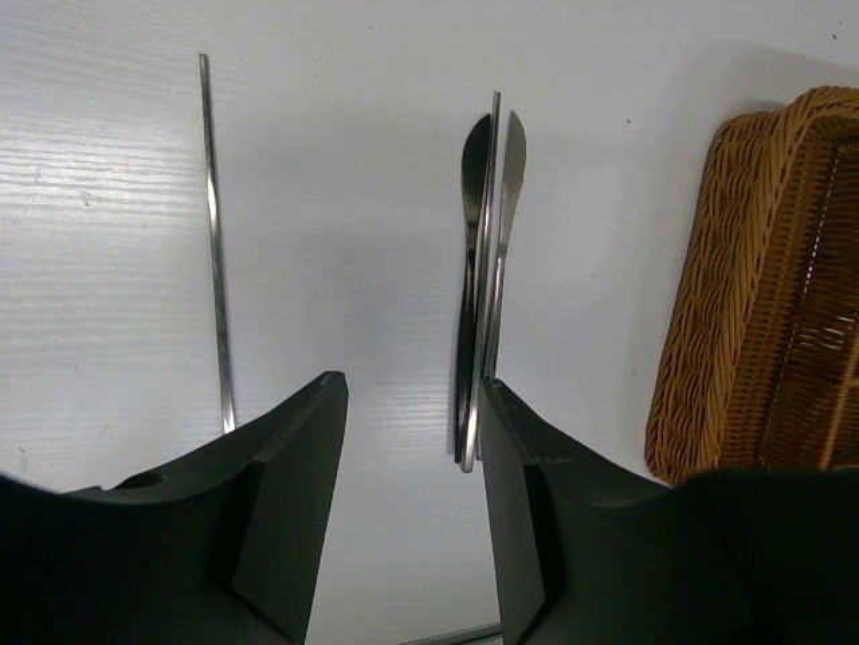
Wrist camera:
How far would the fingers have to move in a straight line to touch the woven wicker tray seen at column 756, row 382 (metres)? Reply in plain English.

Straight-line range from the fingertips to the woven wicker tray: 0.386m.

How much reach is still needed along the approach axis to get level with the slim silver utensil seen at column 224, row 366 (metres)? Reply in plain English.

Ignoring sideways offset, the slim silver utensil seen at column 224, row 366 is ahead of the fingertips along the gripper's axis by 0.079m.

I'm aiming for the slim silver utensil seen at column 224, row 366: left or right from here? Reply in plain English.

To bring the tool in line with the slim silver utensil seen at column 224, row 366, nudge it left.

